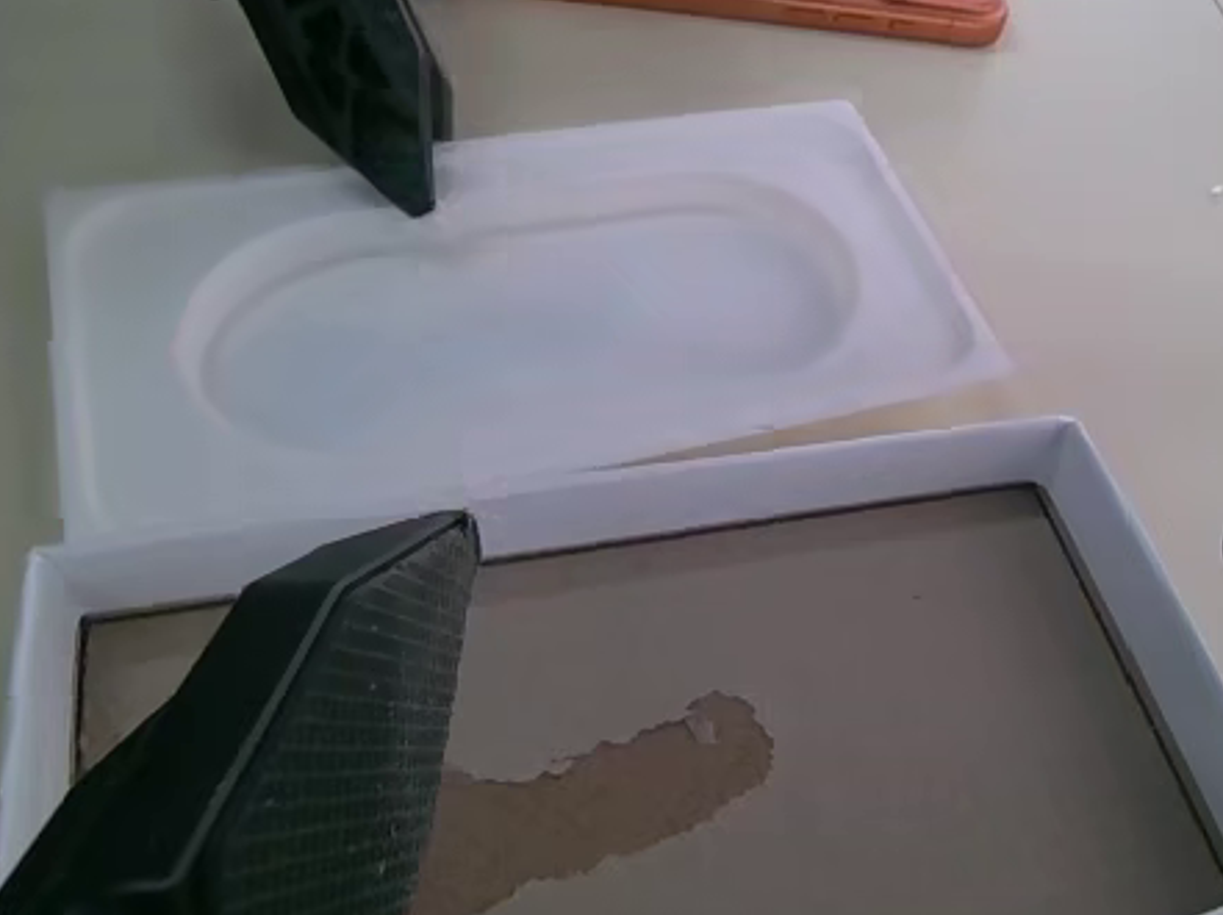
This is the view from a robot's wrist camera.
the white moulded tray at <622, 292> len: 19.1 cm
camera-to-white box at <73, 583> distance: 17.7 cm
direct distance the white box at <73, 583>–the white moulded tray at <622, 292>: 11.9 cm
